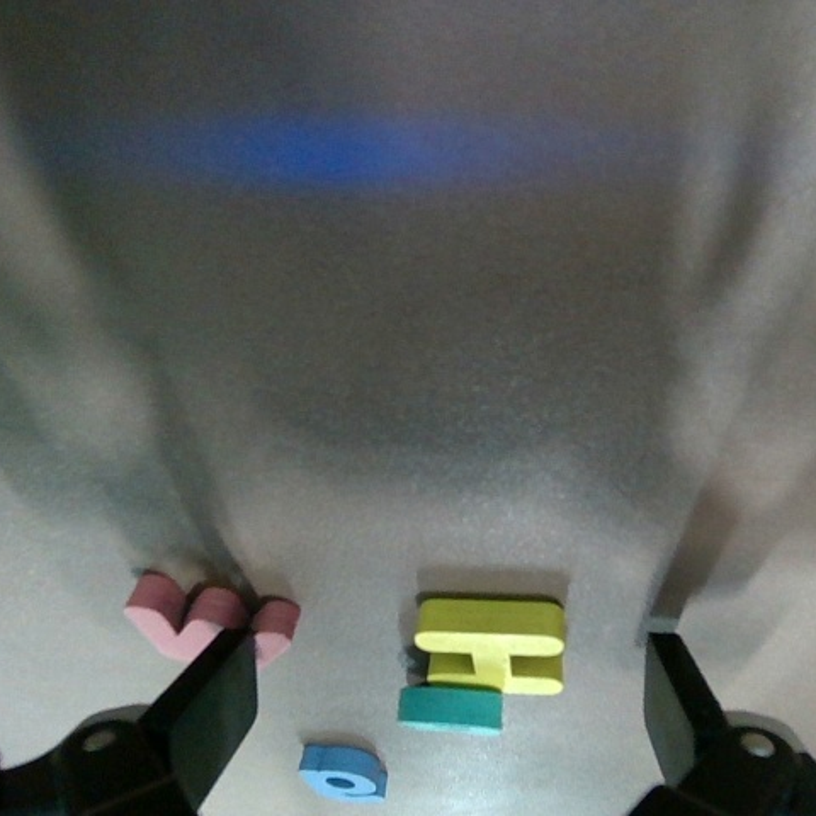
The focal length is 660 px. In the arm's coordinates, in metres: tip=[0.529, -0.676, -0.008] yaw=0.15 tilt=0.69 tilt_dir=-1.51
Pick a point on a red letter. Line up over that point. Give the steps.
Red letter: pixel (211, 617)
Where the gripper would land: (453, 664)
Error right in the image ≈ -0.050 m
Error up in the image ≈ 0.029 m
Image right, in the arm's axes = (cos(yaw), sin(yaw)) = (cos(0.15), sin(0.15)) = (0.989, 0.149)
Image up, in the arm's axes = (-sin(yaw), cos(yaw)) = (-0.149, 0.989)
Move = error right · image right + error up · image up = -0.050 · (0.989, 0.149) + 0.029 · (-0.149, 0.989) = (-0.054, 0.021) m
Goal = tip + move = (0.529, -0.676) + (-0.054, 0.021) = (0.475, -0.655) m
Distance to move = √((-0.054)² + 0.021²) = 0.058 m
Lined up to begin with (within 0.02 m)? 0.058 ≥ 0.02, so no
